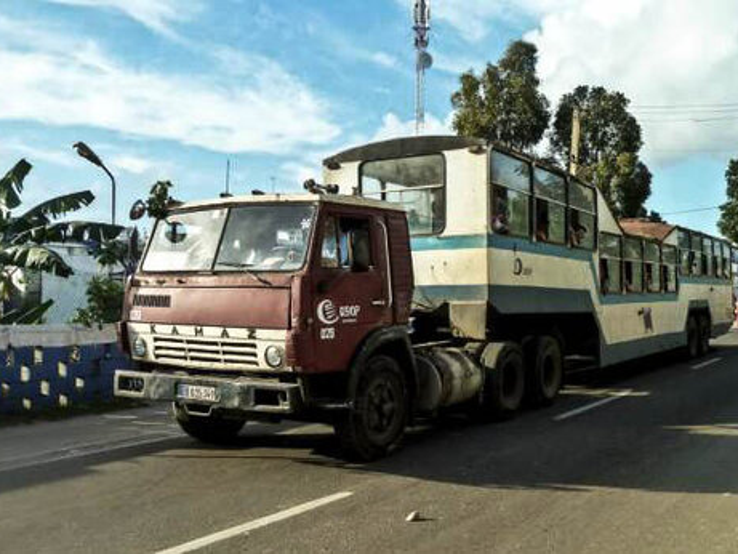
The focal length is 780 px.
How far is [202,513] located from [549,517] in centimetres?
261

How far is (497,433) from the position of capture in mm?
9310

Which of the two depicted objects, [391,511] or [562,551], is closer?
[562,551]

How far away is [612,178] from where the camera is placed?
33.7 m

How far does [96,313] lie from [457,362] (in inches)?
311

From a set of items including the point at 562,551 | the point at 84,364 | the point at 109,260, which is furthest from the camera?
the point at 109,260

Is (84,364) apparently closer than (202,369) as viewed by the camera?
No

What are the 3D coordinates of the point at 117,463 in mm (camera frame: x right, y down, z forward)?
(-2463, 1829, 7678)

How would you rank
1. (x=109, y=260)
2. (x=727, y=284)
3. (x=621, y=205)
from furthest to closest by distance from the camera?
(x=621, y=205) > (x=727, y=284) > (x=109, y=260)

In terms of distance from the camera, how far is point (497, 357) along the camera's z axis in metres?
9.92

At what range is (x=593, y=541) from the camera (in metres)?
5.23

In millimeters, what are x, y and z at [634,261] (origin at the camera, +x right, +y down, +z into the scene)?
(5249, -301, 15215)

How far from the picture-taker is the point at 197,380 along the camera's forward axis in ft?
23.4

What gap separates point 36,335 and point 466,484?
22.2 ft

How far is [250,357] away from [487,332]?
13.3 ft

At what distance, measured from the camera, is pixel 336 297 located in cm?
715

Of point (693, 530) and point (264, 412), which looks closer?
point (693, 530)

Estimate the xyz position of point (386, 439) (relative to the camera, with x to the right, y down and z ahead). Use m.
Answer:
(0.18, 1.62, 7.76)

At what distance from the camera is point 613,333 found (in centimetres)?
1380

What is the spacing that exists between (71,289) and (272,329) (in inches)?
812

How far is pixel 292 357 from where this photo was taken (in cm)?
676

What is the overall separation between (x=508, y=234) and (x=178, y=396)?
4.94m

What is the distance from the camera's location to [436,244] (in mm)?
10013
